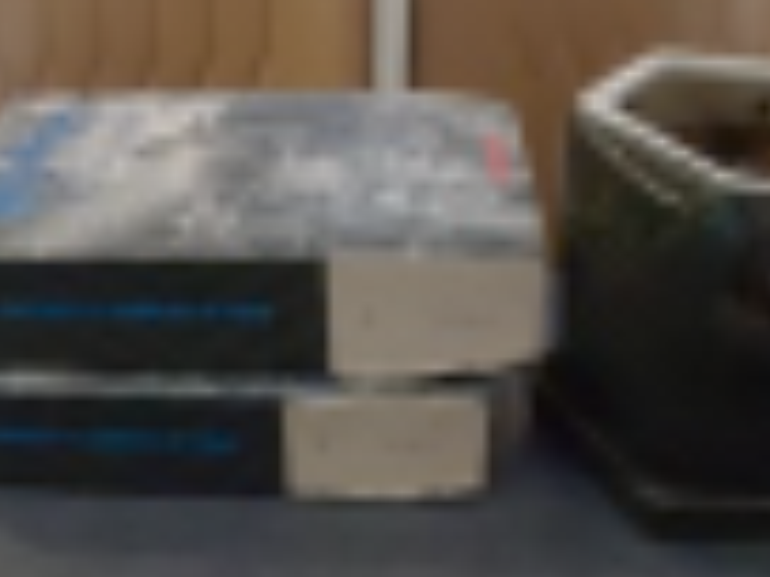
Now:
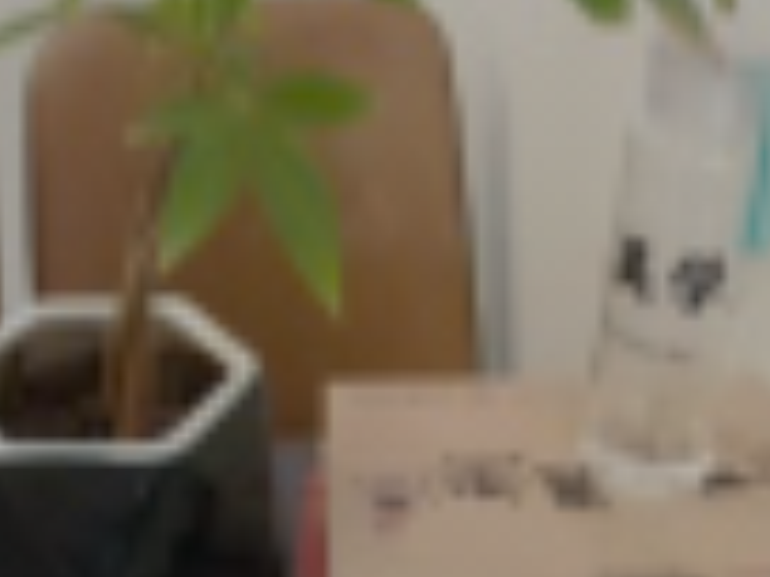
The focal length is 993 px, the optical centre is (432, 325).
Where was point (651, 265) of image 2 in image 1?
out of view
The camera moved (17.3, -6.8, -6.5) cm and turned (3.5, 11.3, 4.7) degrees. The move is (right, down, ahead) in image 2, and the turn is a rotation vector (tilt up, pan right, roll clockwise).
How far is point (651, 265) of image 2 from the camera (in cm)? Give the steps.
Same point in image 1: out of view, so can't triangulate
Estimated depth ≈ 36.8 cm
